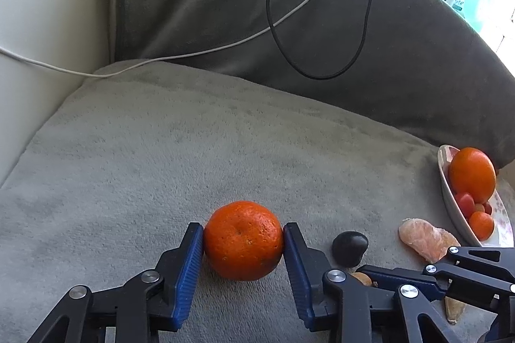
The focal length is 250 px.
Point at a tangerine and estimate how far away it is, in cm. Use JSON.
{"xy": [242, 232], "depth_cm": 11.1}
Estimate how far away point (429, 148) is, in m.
0.28
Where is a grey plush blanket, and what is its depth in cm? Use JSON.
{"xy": [139, 156], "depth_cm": 16.6}
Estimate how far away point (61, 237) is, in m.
0.11
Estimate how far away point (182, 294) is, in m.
0.07
